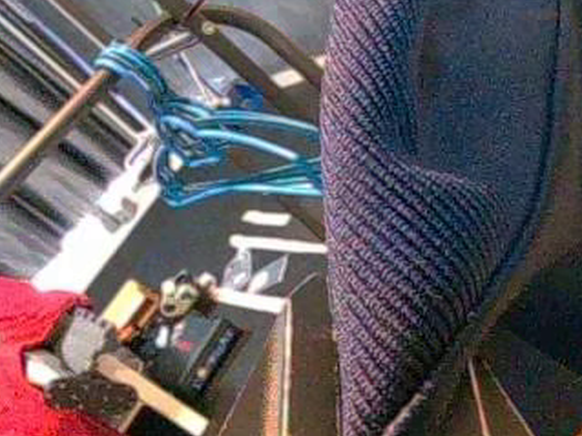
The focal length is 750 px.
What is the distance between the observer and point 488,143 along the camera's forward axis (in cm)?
8.5

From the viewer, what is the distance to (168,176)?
2.383 feet

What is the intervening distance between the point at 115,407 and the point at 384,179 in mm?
1479

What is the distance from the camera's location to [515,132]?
86 millimetres

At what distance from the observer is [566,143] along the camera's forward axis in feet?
0.30

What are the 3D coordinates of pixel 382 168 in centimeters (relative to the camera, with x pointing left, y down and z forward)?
(-0.9, -0.5, 7.0)

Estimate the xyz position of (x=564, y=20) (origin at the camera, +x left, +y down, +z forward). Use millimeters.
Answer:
(-39, -28, 104)

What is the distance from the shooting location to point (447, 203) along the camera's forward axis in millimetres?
68

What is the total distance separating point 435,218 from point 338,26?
0.03 m

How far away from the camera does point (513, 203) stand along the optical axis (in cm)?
7.8

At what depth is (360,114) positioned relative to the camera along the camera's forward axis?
0.240ft

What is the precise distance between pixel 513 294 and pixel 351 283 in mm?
17

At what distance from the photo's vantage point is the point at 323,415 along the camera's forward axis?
0.07 meters

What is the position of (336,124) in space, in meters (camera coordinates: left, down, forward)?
(-0.005, -0.009, 0.075)

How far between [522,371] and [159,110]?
22.64 inches

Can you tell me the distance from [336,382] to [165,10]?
0.63m

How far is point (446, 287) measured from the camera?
6.7cm
